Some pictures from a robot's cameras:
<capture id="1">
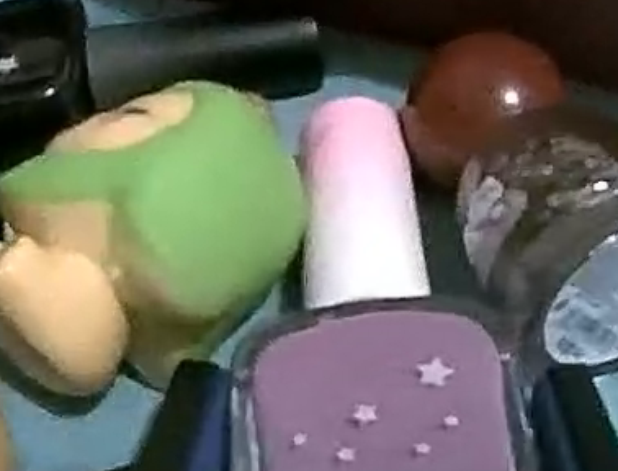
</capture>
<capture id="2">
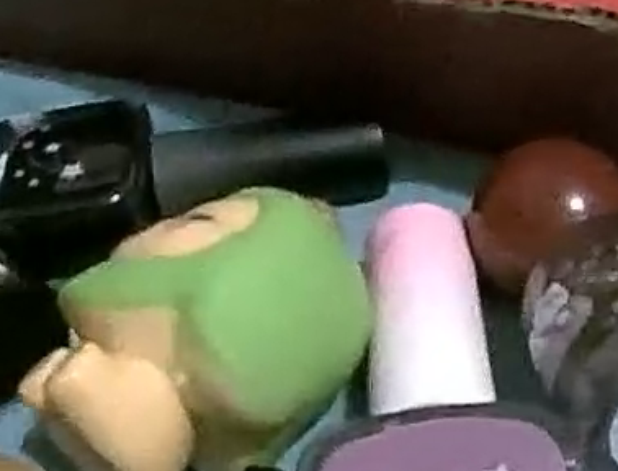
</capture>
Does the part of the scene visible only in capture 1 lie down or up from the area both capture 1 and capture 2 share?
down
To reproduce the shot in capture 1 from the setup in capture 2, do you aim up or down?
down
